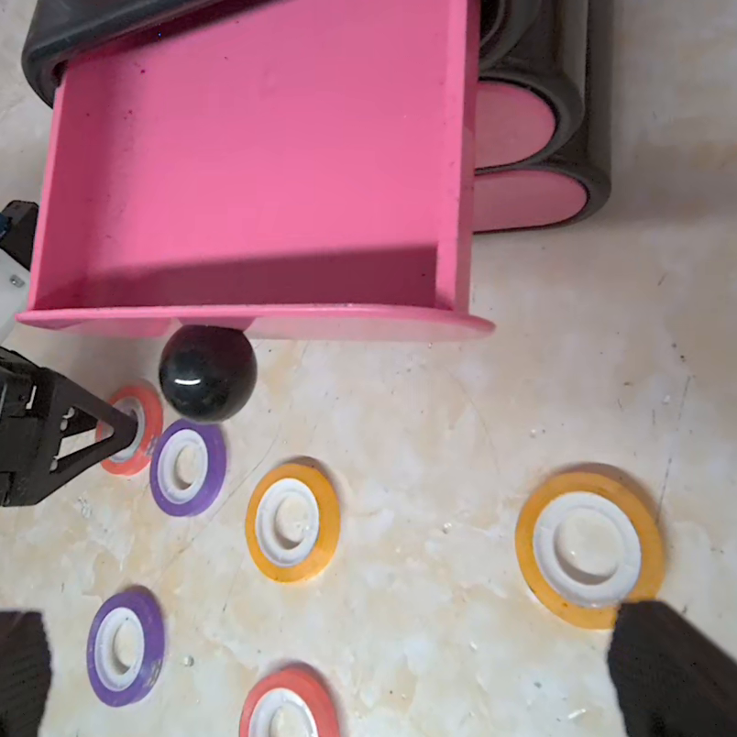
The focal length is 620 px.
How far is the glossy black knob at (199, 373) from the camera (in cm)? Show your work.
True span: about 3.0 cm
Edge pixels: (158, 371), (255, 377)
Span in the image = sqrt((255 - 158)^2 + (377 - 371)^2) = 97 px
Distance from the camera = focal length * true span / span in the image = 620 * 3.0 / 97 = 19.2 cm
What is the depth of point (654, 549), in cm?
23.8
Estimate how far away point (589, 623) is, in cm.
24.3
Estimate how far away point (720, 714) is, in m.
0.07
